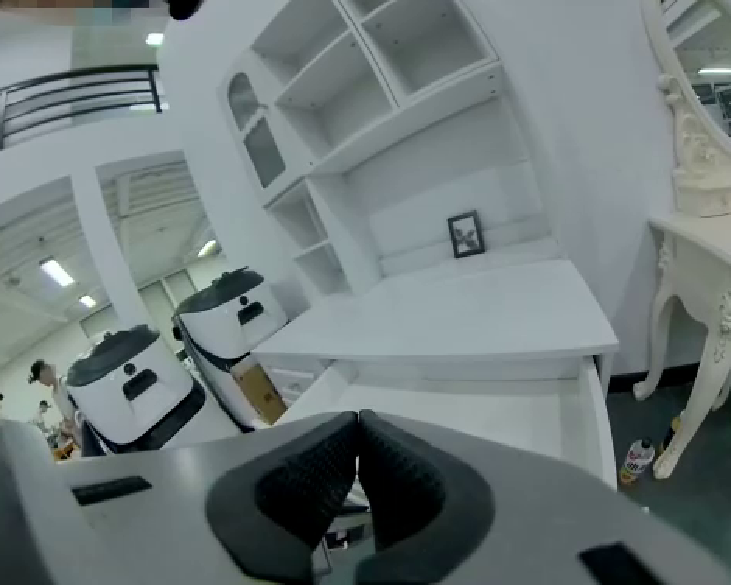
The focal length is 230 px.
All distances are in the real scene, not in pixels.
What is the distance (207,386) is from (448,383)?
5.608 feet

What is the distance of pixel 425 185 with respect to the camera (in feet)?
2.852

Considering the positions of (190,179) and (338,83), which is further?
(190,179)

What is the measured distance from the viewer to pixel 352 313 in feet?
2.647

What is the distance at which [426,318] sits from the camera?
0.565m

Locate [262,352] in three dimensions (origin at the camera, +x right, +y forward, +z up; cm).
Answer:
(-38.5, 81.4, -22.4)

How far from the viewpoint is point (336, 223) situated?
3.022ft

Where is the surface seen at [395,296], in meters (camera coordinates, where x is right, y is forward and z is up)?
(0.105, 0.806, -0.014)

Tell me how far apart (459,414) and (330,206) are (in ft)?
2.724

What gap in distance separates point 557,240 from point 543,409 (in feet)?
1.626

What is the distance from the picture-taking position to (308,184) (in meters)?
0.839

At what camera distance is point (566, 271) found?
481mm

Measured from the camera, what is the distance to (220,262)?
4959 mm

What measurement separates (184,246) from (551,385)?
5.910 m

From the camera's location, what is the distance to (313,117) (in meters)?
0.899

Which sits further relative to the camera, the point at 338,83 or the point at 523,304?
the point at 338,83

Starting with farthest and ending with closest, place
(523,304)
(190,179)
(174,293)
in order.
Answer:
(174,293)
(190,179)
(523,304)

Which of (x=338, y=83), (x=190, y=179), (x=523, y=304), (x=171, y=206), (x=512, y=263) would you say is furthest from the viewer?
(x=171, y=206)

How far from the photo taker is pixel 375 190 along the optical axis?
97.7 centimetres

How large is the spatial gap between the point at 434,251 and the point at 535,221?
39.8 centimetres

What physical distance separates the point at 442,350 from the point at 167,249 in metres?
5.709

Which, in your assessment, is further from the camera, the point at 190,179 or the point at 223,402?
the point at 190,179

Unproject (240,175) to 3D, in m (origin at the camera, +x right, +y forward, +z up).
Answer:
(-0.829, 1.354, 0.789)
